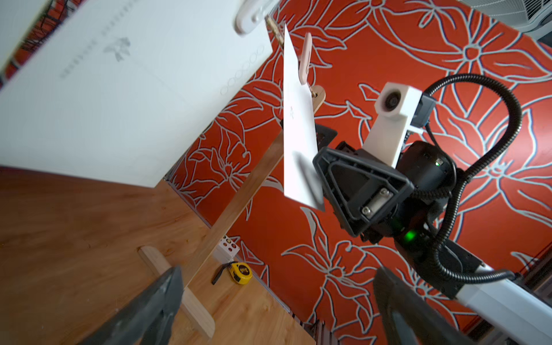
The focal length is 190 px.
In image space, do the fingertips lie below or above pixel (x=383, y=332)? The fingertips appear above pixel (x=383, y=332) in the picture.
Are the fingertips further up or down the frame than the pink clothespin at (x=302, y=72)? The fingertips are further down in the frame.
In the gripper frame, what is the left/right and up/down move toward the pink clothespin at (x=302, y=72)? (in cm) Move the gripper 2.4 cm to the right and 7.9 cm up.
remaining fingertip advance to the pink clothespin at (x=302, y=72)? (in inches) Close to 6.4 in.
